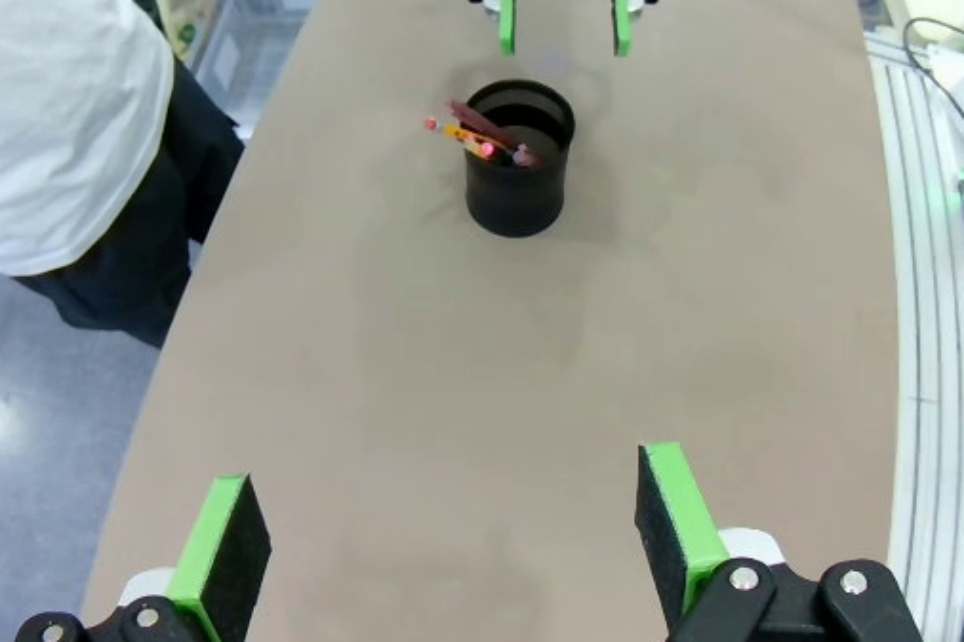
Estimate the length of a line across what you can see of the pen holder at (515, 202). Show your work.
Physical span ~ 12.3 cm
Opposite edges: (516, 237), (522, 81)
Span in pixels = sqrt((522 - 516)**2 + (237 - 81)**2) = 156 px
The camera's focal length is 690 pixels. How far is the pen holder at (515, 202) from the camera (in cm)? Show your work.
Depth = focal length * physical span / span in pixels = 690 * 12.3 / 156 = 54.4 cm
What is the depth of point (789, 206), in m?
0.549
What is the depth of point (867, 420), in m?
0.468
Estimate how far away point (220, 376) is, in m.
0.528
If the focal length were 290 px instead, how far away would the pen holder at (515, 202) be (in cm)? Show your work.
Depth = focal length * physical span / span in pixels = 290 * 12.3 / 156 = 22.9 cm
